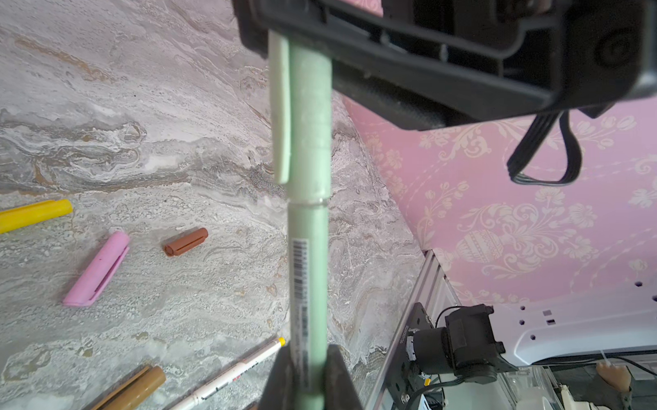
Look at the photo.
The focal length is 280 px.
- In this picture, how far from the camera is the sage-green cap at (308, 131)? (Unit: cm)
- I'd estimate 7.2cm.
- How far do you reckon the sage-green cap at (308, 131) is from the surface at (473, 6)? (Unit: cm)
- Around 5.6cm.
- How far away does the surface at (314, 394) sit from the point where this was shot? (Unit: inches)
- Around 3.2in.
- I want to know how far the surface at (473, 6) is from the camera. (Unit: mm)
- Around 78mm.
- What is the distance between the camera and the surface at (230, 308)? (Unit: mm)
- 275mm.
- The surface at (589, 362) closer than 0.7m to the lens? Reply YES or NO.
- YES
